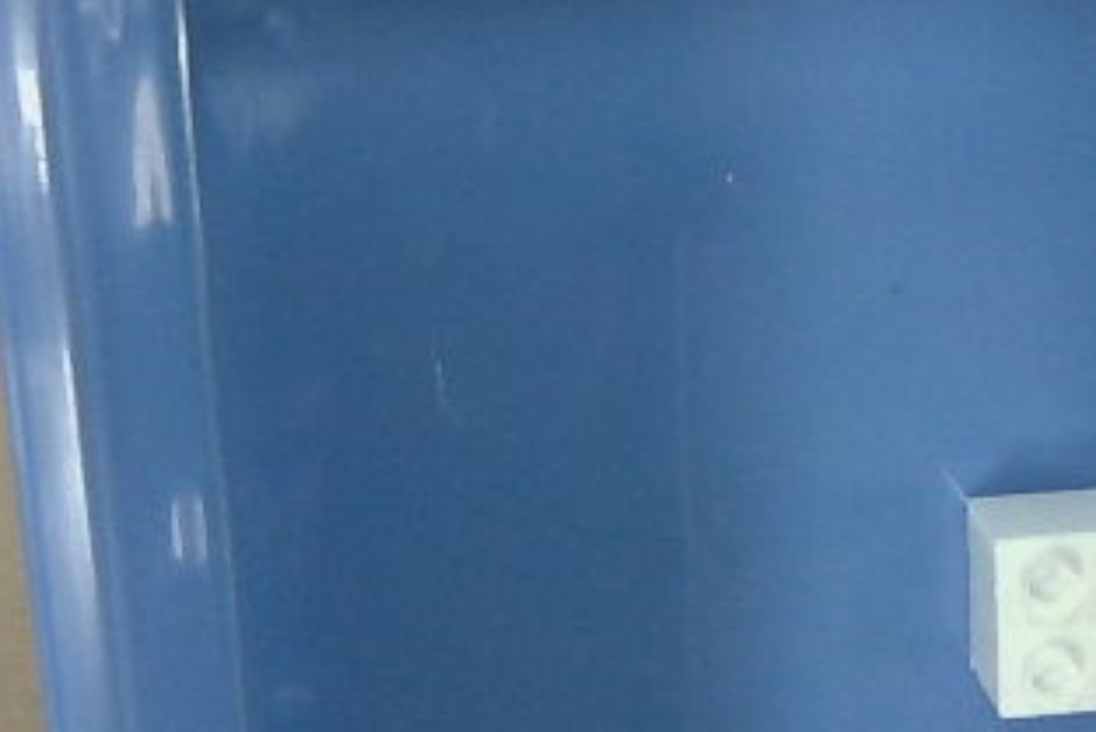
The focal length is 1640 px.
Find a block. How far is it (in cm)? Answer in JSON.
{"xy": [1080, 569], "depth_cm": 26.8}
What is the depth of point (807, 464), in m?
0.284
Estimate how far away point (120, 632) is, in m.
0.256
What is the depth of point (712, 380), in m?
0.279
